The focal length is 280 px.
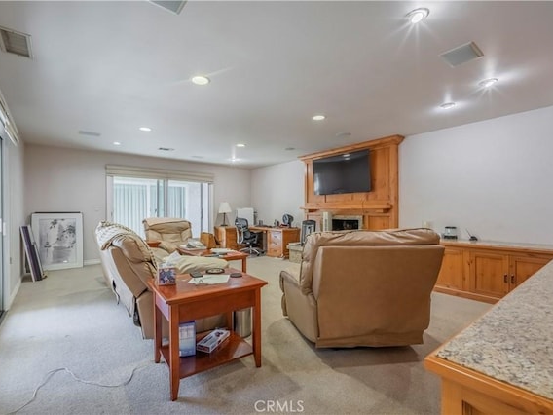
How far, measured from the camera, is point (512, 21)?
6.14 ft

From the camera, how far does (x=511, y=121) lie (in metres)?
3.72

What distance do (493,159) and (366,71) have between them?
8.42 feet

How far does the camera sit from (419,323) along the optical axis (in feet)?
7.54

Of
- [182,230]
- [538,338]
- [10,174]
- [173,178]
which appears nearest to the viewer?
[538,338]

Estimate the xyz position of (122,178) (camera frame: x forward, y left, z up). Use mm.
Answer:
(6101, 3398, 632)

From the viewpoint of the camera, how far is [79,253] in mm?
5364

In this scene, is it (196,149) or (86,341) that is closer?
(86,341)

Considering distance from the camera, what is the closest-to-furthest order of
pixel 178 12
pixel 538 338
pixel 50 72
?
pixel 538 338, pixel 178 12, pixel 50 72

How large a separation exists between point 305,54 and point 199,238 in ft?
17.9

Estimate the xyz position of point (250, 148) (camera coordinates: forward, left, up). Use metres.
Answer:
(5.45, 0.51, 1.14)

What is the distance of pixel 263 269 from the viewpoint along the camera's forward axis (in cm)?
529

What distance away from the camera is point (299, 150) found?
570 cm

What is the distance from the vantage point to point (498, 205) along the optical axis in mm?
3837

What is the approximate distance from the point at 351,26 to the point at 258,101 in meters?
1.42

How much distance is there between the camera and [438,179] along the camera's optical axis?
439 cm

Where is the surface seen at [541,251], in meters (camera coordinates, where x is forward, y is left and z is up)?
(3.19, -2.86, -0.48)

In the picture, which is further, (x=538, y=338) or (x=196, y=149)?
(x=196, y=149)

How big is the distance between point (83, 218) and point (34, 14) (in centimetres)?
478

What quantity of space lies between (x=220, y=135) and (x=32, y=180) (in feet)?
12.2

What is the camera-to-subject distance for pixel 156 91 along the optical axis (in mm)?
2794

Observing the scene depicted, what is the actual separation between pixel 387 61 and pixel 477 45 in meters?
0.61
